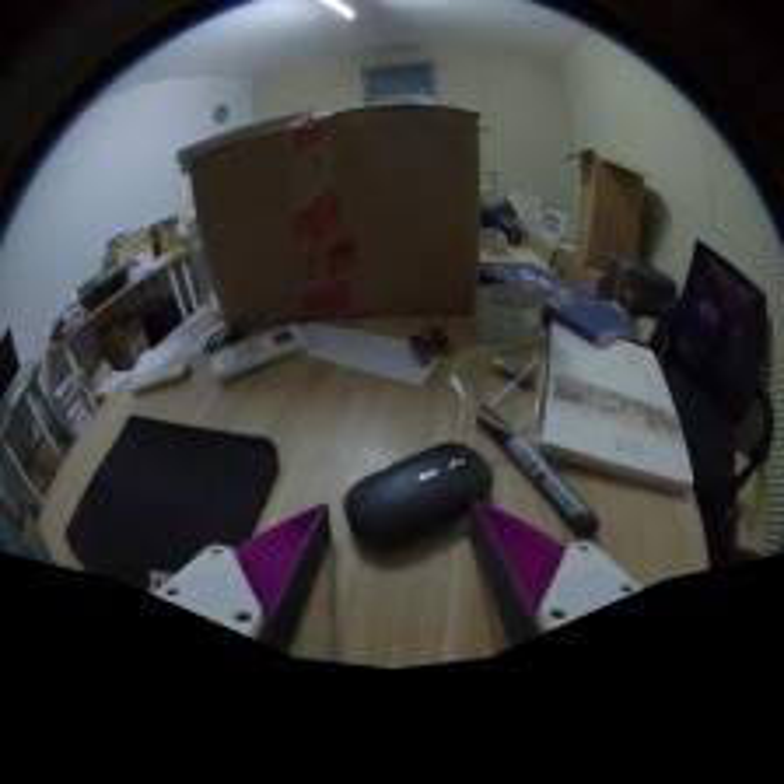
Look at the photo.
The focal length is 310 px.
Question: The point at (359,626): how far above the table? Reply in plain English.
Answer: It's 0.0 cm up.

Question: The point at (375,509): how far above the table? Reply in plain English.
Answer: Its height is 3.5 cm.

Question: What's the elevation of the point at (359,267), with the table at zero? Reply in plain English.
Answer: Its height is 8.0 cm.

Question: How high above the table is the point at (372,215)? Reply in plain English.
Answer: Its height is 15.2 cm.

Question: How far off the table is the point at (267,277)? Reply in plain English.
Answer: Its height is 8.2 cm.

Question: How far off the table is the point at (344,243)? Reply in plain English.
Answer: Its height is 11.7 cm.

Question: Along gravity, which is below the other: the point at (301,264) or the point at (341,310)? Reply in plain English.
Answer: It's the point at (341,310).

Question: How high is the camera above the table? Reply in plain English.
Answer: It's 19.5 cm up.

